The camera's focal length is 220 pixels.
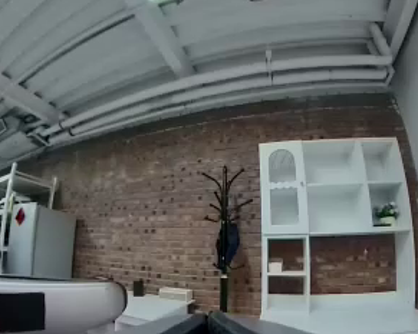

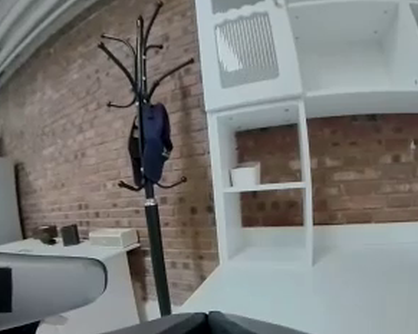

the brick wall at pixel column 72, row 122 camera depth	5 ft
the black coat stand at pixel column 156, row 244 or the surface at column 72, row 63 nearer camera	the black coat stand at pixel column 156, row 244
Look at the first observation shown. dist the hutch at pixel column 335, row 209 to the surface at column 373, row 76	4 ft
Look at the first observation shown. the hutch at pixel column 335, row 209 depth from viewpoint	5 ft
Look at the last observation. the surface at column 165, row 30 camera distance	4 ft
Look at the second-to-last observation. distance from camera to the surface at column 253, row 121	7 ft
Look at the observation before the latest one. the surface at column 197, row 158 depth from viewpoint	7 ft
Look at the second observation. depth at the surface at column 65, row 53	5 ft
